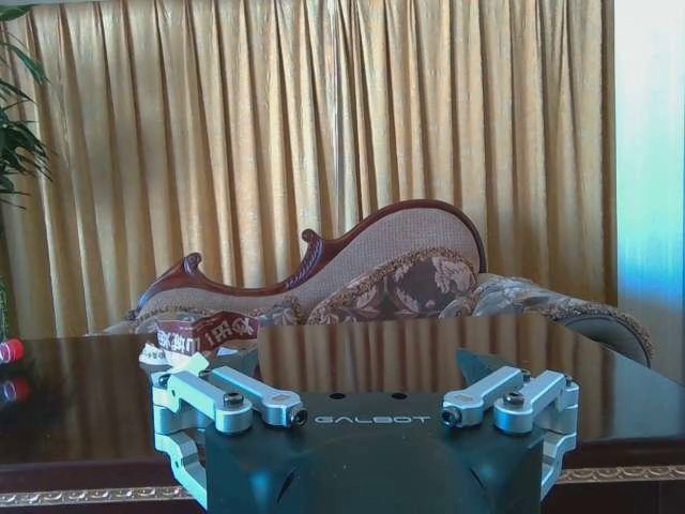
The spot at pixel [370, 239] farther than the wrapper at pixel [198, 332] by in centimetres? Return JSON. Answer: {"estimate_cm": 135}
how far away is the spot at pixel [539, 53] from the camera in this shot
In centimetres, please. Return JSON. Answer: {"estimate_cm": 242}
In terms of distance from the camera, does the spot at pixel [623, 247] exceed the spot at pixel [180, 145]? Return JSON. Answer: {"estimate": false}
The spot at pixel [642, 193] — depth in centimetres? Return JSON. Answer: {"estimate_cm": 188}
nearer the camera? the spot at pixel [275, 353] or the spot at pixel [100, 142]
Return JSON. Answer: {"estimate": "spot at pixel [275, 353]"}
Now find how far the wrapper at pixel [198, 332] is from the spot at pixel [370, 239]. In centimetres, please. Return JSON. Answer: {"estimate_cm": 141}
